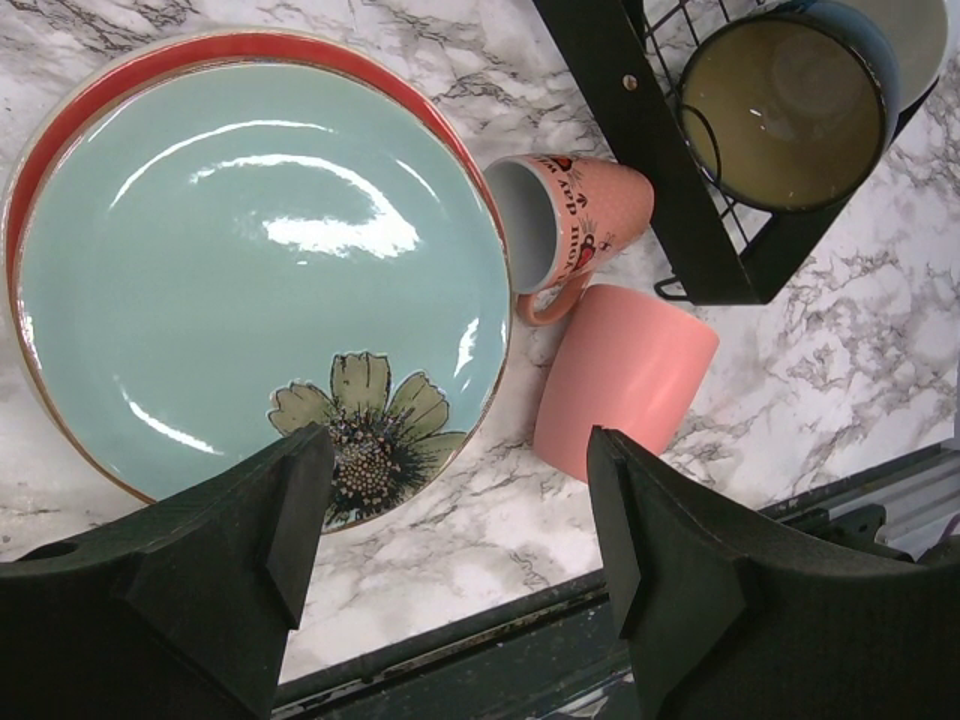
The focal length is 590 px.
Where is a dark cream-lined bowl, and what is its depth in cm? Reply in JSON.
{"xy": [785, 111], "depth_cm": 35.5}
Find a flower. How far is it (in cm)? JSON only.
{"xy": [392, 449], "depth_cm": 28.1}
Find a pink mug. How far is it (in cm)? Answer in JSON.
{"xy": [635, 356], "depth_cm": 30.8}
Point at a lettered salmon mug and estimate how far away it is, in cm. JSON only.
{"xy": [572, 210], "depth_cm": 27.7}
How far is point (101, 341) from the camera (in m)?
0.212
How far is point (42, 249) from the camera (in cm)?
19.4
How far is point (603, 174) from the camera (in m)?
0.300
